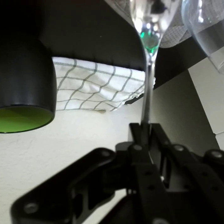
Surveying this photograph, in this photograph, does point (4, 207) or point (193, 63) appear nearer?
point (4, 207)

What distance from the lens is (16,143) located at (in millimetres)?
395

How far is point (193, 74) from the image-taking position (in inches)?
23.62

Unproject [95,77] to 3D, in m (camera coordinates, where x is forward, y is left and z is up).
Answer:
(0.395, 0.030, 0.060)

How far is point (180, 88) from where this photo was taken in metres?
0.63

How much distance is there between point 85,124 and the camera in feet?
1.69

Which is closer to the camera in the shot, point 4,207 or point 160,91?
point 4,207

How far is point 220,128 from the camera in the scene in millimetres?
562

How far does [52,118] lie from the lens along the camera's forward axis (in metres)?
0.28

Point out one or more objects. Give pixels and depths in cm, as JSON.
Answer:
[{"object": "metal spoon", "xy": [149, 84], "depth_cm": 15.9}, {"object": "dark mug", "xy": [9, 84], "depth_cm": 22.1}]

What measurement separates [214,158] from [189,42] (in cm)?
31.9

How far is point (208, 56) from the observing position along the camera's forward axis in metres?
0.24

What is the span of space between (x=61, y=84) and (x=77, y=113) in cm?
12.6

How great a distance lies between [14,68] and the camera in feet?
0.75

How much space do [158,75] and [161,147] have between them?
374 mm

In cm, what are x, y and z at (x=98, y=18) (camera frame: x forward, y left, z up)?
(28.8, 1.7, 11.9)

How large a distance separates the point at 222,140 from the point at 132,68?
0.30m

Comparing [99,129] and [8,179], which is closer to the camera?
[8,179]
